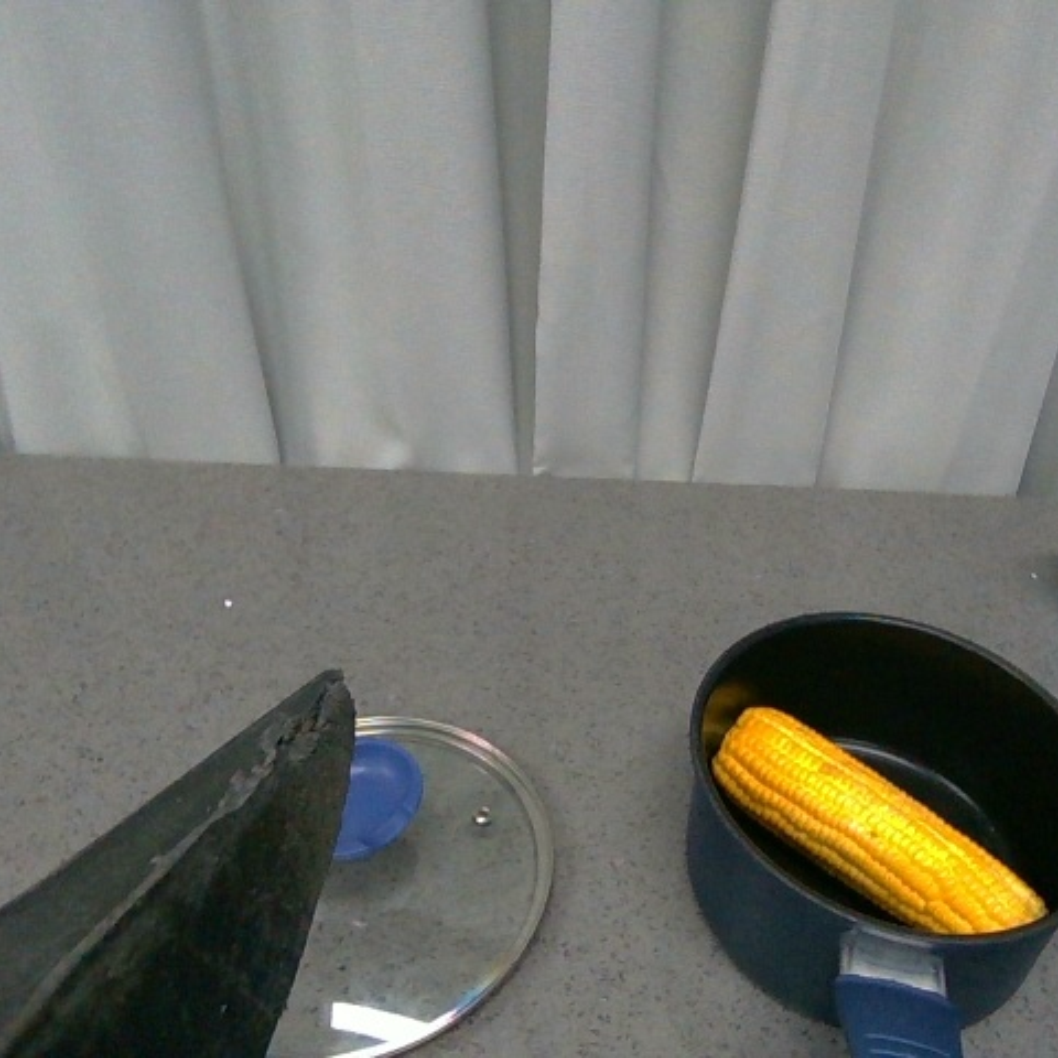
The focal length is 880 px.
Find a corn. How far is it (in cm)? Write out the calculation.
Position in the image: (816, 794)
Edge pixels: (846, 880), (906, 793)
Size in the image = √((906 - 846)² + (880 - 793)²) = 106 px
Actual size ≈ 4.4 cm
Distance = focal length · actual size / size in the image = 880 · 4.4 / 106 = 36.5 cm
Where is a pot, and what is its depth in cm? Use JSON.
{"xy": [909, 695], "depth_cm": 43.9}
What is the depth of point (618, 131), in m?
0.539
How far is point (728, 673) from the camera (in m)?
0.400
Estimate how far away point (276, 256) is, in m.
0.599
